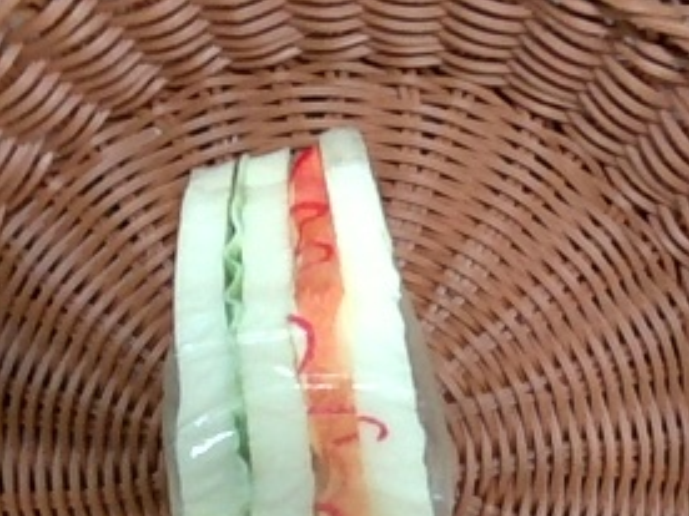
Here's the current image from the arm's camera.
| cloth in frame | no |
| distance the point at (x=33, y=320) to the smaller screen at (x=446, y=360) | not in frame |
